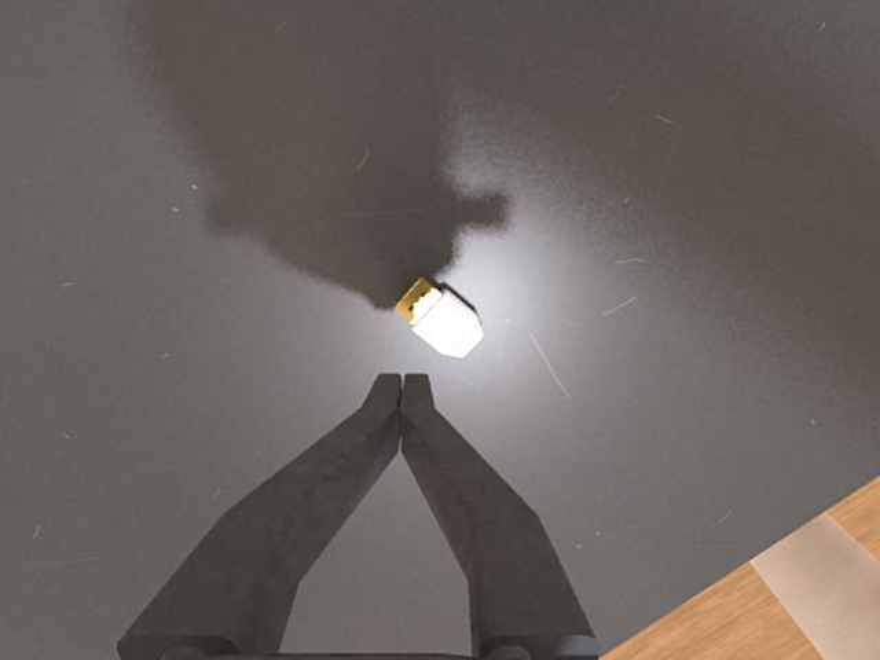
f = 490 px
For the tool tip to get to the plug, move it 1 cm right, 1 cm up and 4 cm forward.
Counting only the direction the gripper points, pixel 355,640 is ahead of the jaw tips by 4 cm.
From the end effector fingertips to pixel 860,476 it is 20 cm.
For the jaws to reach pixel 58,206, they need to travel 11 cm left, 4 cm up and 5 cm forward.
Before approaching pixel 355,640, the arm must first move 3 cm left and 15 cm down.
